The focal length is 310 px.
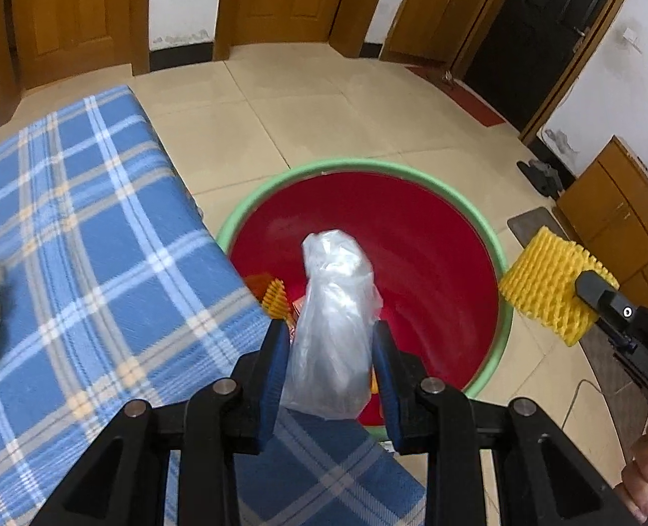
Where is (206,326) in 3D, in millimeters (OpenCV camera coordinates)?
(-62, 33, 150)

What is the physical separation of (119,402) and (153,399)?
0.02 m

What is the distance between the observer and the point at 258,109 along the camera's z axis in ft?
3.88

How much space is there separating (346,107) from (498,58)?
160.8 cm

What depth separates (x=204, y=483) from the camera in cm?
4.7

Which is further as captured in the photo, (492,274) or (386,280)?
(386,280)

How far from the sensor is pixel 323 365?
0.342ft

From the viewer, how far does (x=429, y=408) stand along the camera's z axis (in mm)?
71

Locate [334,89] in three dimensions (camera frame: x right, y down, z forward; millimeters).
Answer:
(48, -900, 1417)

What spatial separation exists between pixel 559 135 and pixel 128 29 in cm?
273.3

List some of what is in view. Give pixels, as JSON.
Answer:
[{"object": "plaid table", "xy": [63, 218]}, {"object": "clear plastic bag", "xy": [333, 319]}]

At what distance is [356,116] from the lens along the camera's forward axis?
131.3 cm

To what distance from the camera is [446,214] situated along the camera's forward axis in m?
0.28

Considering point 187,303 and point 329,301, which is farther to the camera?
point 187,303

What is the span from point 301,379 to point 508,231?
52.14 inches

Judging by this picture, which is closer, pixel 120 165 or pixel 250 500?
pixel 250 500

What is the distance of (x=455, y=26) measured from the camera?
169.4 cm

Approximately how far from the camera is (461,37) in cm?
180.5
